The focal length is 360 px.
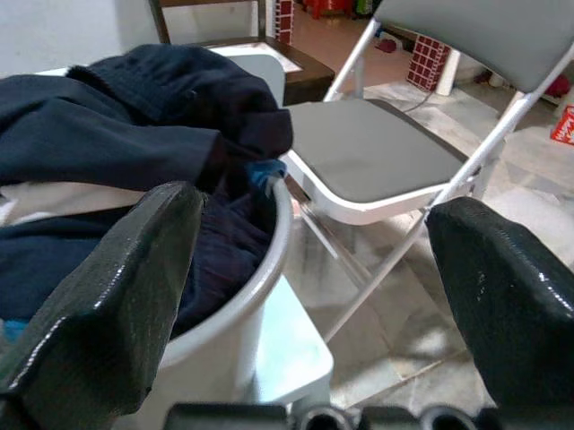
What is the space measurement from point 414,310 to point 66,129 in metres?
0.903

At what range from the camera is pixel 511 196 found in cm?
126.7

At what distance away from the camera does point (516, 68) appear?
61.3 cm

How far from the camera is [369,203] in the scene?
0.610 meters

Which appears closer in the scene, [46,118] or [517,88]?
[46,118]

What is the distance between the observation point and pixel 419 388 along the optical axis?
31.87 inches

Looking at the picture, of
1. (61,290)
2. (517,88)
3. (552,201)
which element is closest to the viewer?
(61,290)

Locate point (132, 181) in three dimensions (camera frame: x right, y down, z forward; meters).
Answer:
(-0.104, -0.020, 0.240)

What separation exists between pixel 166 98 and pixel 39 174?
127 mm

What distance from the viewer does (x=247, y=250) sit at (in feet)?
0.942

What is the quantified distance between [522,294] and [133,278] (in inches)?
2.70

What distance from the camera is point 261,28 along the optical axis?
1.187m

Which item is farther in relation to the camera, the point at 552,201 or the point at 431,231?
the point at 552,201

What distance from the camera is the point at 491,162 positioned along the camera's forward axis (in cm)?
63.2

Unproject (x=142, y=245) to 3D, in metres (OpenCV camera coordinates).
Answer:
(-0.028, 0.006, 0.068)

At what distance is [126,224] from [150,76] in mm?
295

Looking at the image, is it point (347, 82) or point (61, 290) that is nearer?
point (61, 290)

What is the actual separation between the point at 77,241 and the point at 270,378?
15.36 inches

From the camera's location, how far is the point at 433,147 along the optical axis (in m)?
0.762

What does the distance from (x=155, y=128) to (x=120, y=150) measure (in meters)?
0.038

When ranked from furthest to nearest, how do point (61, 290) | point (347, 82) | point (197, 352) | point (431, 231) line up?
1. point (347, 82)
2. point (197, 352)
3. point (431, 231)
4. point (61, 290)

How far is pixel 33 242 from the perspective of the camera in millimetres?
232

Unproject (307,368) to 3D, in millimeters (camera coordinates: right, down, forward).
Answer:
(28, 237, 548)
